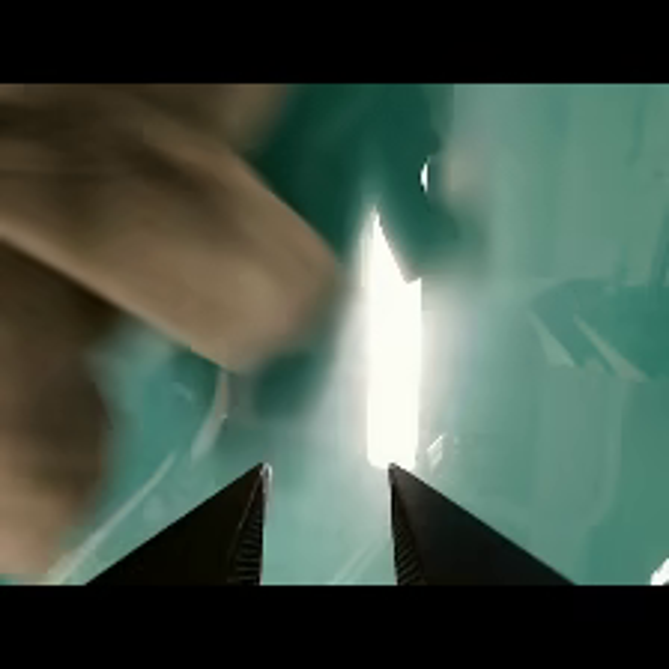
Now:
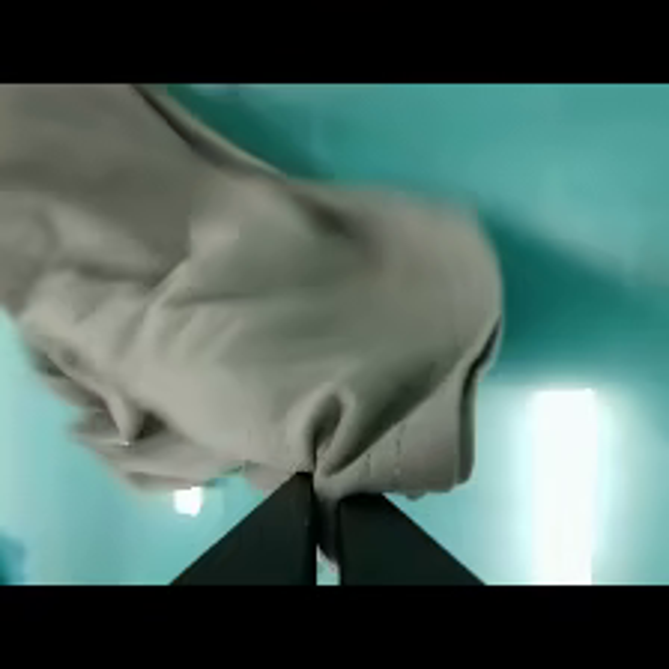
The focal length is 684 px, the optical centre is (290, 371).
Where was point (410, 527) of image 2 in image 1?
on the gripper
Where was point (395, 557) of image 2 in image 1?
on the gripper
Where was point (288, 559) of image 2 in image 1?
on the gripper
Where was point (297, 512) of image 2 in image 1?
on the gripper
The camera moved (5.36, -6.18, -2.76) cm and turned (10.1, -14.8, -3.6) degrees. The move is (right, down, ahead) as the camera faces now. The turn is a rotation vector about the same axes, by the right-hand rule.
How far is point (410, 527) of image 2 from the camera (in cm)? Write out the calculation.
Match in image 1: it moves with the camera, so can't triangulate
Estimated depth ≈ 15.0 cm
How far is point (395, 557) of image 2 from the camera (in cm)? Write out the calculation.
Match in image 1: it moves with the camera, so can't triangulate
Estimated depth ≈ 13.6 cm
